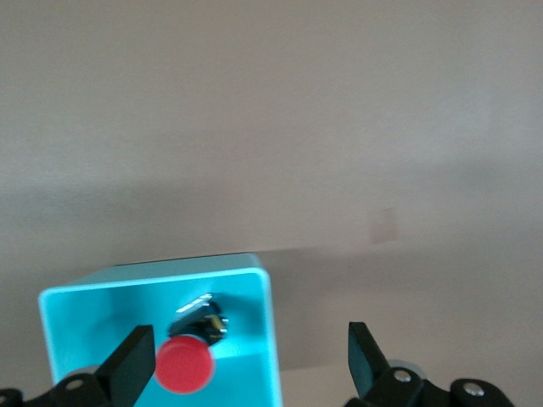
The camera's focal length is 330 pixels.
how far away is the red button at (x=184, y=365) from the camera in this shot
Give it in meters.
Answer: It's 0.21 m away.
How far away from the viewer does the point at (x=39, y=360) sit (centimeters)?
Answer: 29 cm or so.
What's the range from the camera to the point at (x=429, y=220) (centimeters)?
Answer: 29 cm.
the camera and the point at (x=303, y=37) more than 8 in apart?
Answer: yes
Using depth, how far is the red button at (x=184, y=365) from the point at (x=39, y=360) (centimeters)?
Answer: approx 17 cm
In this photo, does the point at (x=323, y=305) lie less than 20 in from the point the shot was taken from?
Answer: yes
